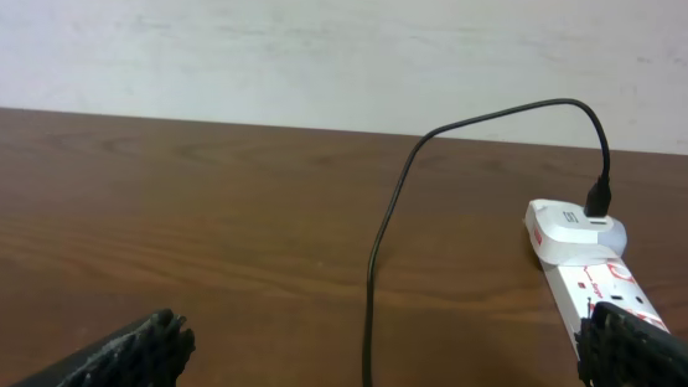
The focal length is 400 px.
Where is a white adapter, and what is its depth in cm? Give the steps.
Position in the image: (579, 243)
Opposite edges: (550, 286), (620, 257)
Size in the image = sqrt((620 - 550)^2 + (286 - 257)^2) = 76 px
True size ≈ 6.0 cm
Depth = focal length * true size / size in the image = 400 * 6.0 / 76 = 31.6 cm
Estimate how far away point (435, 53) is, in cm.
55.1
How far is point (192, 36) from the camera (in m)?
0.570
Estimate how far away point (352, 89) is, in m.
0.585
